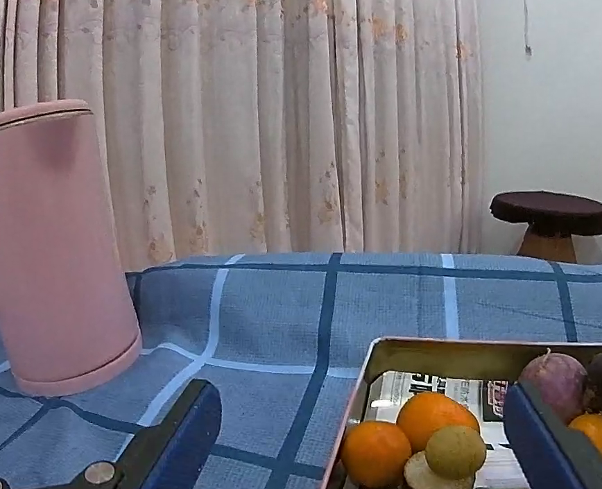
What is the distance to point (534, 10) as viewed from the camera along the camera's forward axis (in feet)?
6.489

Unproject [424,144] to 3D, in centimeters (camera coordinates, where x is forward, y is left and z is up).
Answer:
(200.4, -59.5, 49.9)

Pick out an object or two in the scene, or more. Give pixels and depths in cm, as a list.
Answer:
- blue checked tablecloth (287, 320): 35.8 cm

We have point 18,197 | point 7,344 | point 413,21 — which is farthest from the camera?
point 413,21

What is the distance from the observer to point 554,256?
72.18 inches

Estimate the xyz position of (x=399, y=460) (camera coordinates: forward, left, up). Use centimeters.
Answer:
(17.9, -4.4, -10.2)

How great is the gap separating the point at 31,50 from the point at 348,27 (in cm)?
108.0

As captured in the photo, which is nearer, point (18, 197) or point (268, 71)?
point (18, 197)

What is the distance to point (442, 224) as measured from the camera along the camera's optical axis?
2.190 meters

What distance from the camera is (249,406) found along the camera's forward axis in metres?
0.283

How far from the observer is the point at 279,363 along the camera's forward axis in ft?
1.106

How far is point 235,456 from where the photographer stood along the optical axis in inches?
9.12

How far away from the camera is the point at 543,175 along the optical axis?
2.223m

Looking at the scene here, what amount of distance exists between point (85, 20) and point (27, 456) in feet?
3.070

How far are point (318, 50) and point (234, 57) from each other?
300 mm

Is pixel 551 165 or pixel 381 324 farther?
pixel 551 165

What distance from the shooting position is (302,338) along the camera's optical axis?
34.4cm

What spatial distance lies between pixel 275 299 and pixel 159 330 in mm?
125
